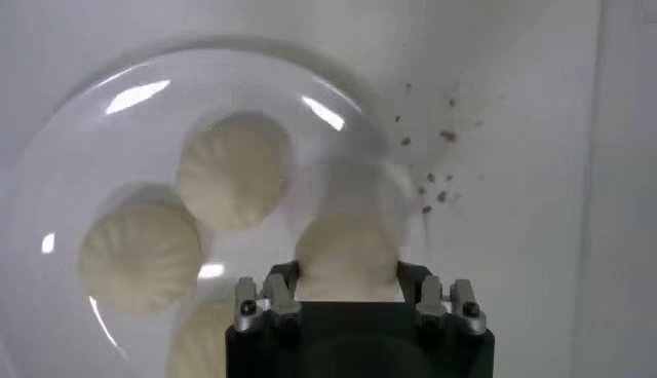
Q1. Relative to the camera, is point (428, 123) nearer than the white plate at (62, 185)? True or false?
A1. False

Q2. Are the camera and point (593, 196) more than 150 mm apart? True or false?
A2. True

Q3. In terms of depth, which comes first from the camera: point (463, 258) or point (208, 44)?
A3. Comparing how far point (463, 258) and point (208, 44) are from the camera, the nearer is point (208, 44).

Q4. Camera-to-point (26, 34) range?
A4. Judging by eye, point (26, 34) is 250 mm from the camera.

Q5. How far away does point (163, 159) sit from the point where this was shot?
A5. The depth of point (163, 159) is 262 mm.

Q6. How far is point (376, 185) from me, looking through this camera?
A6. The depth of point (376, 185) is 280 mm.

